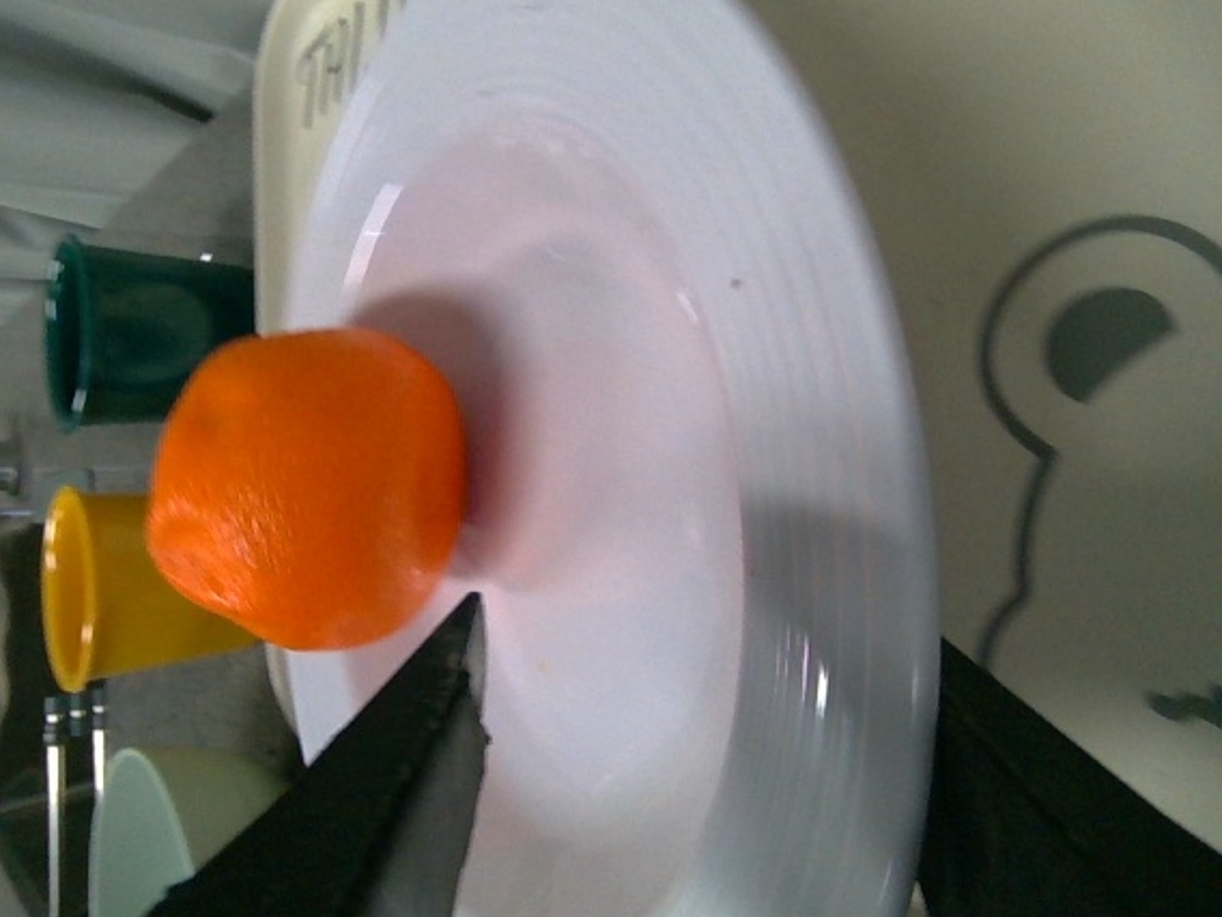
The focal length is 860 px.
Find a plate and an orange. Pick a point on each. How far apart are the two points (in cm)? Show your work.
Plate: pixel (584, 194), depth ≈ 16.7 cm
Orange: pixel (313, 466), depth ≈ 17.3 cm
Gap in the image plane ≈ 7.6 cm
Depth gap = 17.3 - 16.7 = 0.6 cm
Distance = √(gap in the image plane² + depth gap²) = √(7.6² + 0.6²) = 7.6 cm
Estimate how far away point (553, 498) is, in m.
0.189
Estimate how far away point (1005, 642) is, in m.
0.125
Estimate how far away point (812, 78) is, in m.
0.148
